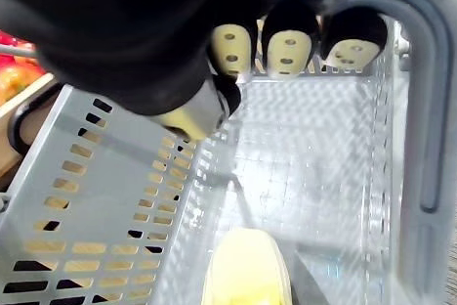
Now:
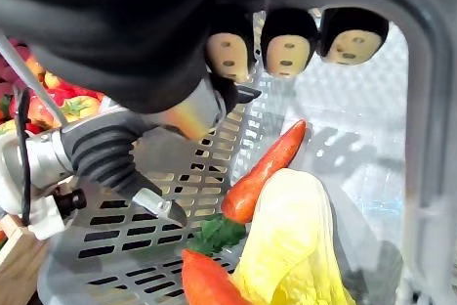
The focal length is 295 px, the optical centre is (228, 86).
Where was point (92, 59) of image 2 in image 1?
on the gripper
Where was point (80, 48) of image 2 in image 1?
on the gripper
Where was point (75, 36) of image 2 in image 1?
on the gripper
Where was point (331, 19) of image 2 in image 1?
on the gripper
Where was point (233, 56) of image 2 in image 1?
on the gripper
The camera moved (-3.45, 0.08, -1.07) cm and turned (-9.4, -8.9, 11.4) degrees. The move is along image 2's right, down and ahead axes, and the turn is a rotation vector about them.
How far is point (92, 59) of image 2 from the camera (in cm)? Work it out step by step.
Same point in image 1: it moves with the camera, so can't triangulate
Depth by eye: about 6.8 cm
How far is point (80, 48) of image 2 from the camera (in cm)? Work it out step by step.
Same point in image 1: it moves with the camera, so can't triangulate
Depth by eye: about 6.5 cm
